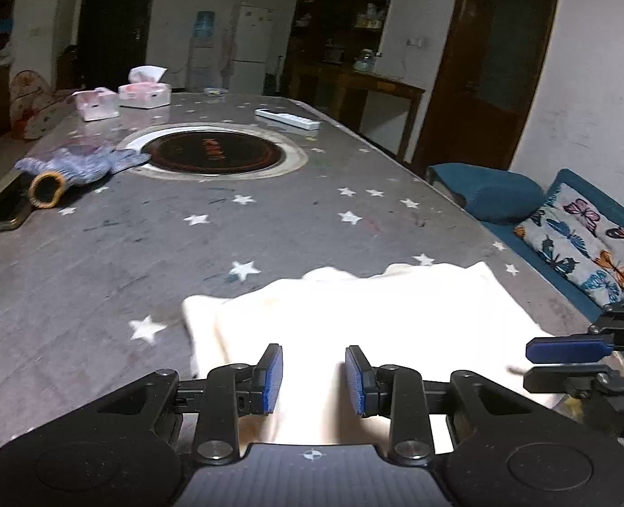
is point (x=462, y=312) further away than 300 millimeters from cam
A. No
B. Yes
A
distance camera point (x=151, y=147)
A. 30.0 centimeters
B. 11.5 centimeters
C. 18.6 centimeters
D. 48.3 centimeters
D
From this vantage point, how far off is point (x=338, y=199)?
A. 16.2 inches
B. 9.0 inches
A
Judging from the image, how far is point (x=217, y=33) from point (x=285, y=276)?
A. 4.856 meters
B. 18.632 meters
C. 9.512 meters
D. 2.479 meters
A
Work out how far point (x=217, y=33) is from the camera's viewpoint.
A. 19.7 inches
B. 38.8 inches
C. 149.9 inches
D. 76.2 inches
C
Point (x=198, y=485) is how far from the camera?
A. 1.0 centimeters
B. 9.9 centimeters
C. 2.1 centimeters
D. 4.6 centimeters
D
